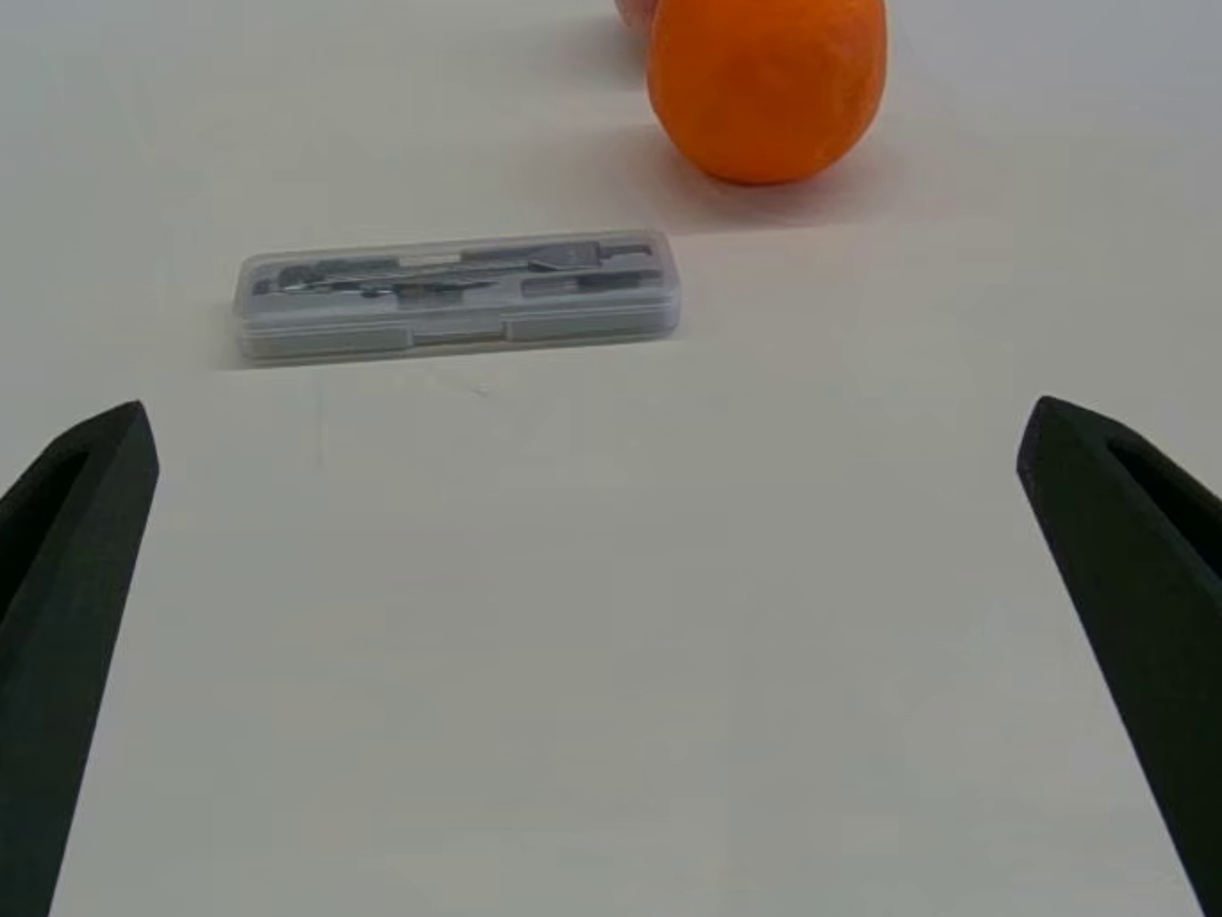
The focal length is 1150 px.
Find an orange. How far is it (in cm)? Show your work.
Position in the image: (773, 11)
Edge pixels: (648, 57), (885, 57)
Size in pixels = 885 − 648 = 237 px
Real size ≈ 7.3 cm
Distance = focal length × real size / size in pixels = 1150 × 7.3 / 237 = 35.4 cm
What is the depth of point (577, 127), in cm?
42.1
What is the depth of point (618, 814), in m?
0.22
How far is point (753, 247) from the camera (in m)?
0.36
